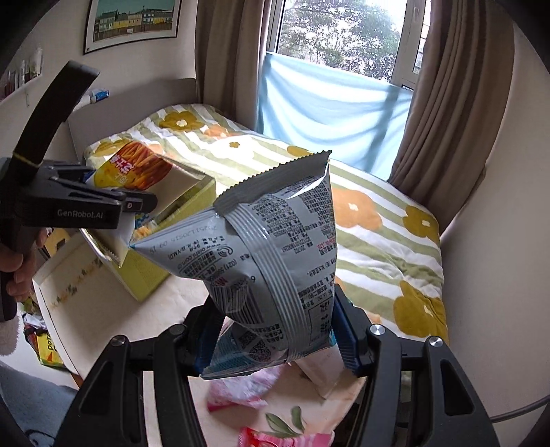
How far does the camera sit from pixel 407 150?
3.369 feet

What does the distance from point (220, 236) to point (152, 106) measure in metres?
1.690

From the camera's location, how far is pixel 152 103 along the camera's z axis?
1145 millimetres

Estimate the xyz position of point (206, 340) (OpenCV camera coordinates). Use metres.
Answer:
(-0.030, 0.045, 0.079)

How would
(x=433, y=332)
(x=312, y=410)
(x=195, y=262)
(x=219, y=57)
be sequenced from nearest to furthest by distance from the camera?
(x=195, y=262) < (x=312, y=410) < (x=433, y=332) < (x=219, y=57)

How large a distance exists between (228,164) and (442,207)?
1.323 metres

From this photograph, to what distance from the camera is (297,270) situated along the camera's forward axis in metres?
0.085

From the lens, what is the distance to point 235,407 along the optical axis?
0.717 feet

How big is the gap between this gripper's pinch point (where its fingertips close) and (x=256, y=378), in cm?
18.2

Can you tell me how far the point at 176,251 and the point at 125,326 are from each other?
32.3cm

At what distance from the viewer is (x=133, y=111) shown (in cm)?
104.5

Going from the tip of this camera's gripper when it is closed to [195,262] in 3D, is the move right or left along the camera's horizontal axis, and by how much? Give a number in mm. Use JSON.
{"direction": "left", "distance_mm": 34}

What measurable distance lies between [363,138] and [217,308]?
5.074ft

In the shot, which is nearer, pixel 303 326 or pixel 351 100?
pixel 303 326

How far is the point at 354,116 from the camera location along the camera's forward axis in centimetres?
124.3

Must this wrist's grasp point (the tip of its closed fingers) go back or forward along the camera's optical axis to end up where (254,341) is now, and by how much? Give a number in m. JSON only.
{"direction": "back", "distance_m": 0.035}

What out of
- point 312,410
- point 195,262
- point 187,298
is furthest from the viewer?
point 187,298

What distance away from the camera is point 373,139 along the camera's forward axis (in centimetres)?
126.7

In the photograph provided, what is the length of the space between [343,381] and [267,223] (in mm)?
300

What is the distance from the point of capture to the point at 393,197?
1017mm

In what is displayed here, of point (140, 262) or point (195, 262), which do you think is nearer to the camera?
point (195, 262)

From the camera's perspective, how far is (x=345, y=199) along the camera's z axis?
93.5cm

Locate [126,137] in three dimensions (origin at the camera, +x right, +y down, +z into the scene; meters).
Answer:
(-0.933, -0.603, 0.972)

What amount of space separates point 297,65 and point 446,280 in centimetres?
171.2

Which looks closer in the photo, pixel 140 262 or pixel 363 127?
pixel 140 262

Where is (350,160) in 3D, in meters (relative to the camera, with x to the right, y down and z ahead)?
(0.557, -0.549, 1.443)

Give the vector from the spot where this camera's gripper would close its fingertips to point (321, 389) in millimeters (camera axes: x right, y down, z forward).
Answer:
(66, 190, 114)
